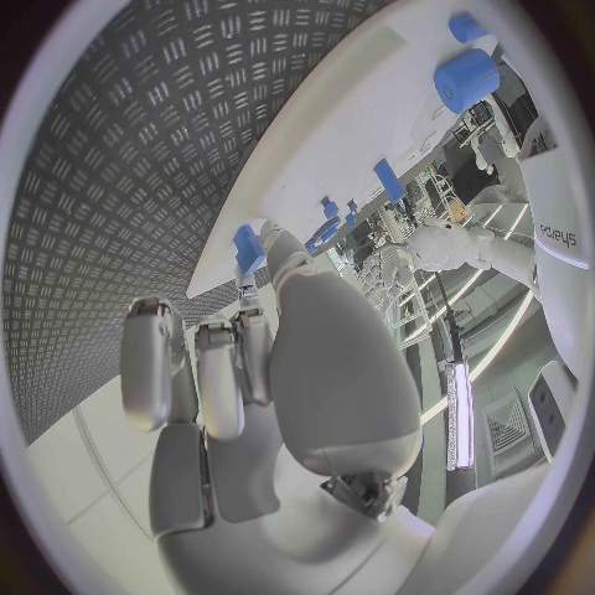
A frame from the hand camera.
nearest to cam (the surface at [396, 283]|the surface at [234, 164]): the surface at [234, 164]
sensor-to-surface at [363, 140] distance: 82 mm
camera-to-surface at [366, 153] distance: 98 mm
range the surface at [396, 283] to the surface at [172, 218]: 407 mm
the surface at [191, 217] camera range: 82 mm
